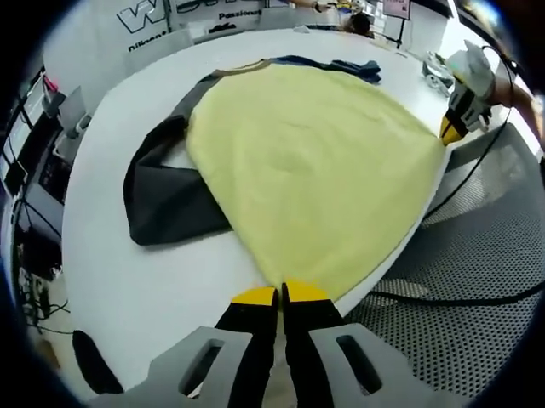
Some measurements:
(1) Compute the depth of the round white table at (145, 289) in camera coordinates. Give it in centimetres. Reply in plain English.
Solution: That's 11.7 centimetres.
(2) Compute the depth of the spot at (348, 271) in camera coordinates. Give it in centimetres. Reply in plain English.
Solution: That's 12.5 centimetres.
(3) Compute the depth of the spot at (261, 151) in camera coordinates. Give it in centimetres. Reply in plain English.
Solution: That's 17.8 centimetres.
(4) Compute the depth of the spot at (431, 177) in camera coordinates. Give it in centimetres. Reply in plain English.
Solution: That's 16.8 centimetres.
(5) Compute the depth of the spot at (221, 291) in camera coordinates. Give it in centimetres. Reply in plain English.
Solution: That's 12.1 centimetres.
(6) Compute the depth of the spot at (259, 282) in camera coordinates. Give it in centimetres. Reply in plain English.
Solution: That's 12.5 centimetres.
